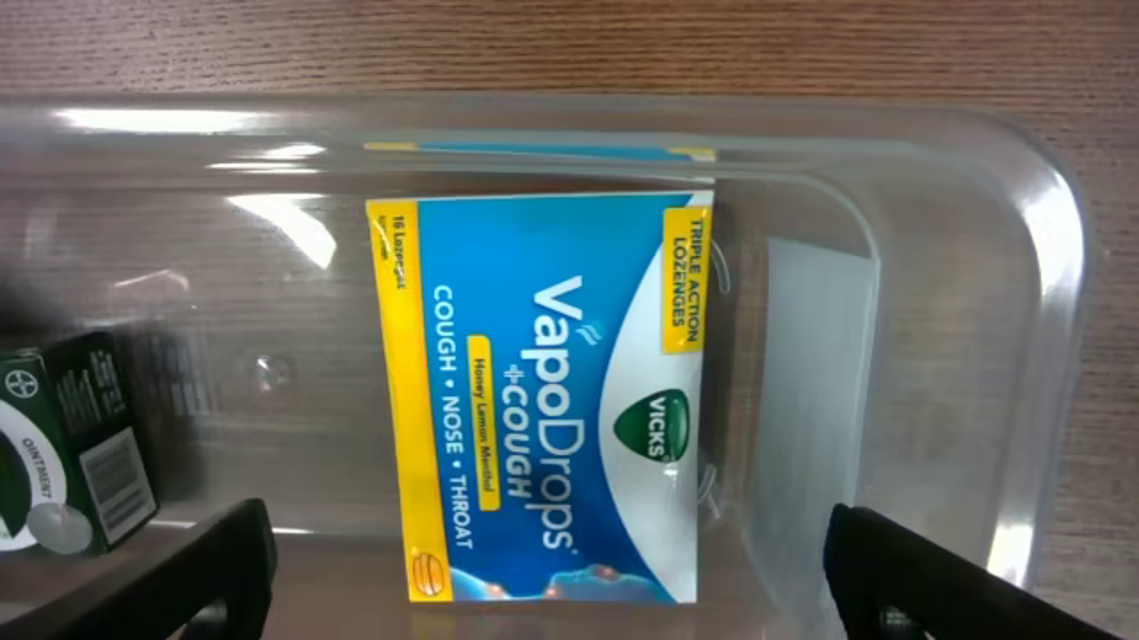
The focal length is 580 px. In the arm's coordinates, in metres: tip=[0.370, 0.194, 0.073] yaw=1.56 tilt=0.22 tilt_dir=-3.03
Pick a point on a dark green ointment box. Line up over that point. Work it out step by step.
Dark green ointment box: at (77, 496)
Spot straight below the gripper: (569, 419)
Error right in the picture ≈ -0.142 m
Error up in the picture ≈ -0.032 m
Picture right, in the arm's axes = (cos(yaw), sin(yaw)) = (cos(1.56), sin(1.56)) = (0.011, 1.000)
Picture up, in the arm's axes = (-sin(yaw), cos(yaw)) = (-1.000, 0.011)
Move = error right * picture right + error up * picture up = -0.142 * (0.011, 1.000) + (-0.032) * (-1.000, 0.011) = (0.030, -0.142) m
Target = tip + move = (0.370, 0.194) + (0.030, -0.142) = (0.400, 0.052) m
Distance to move = sqrt(0.030^2 + (-0.142)^2) = 0.145 m
Lined up before moving (within 0.02 m)? 0.145 >= 0.02, so no
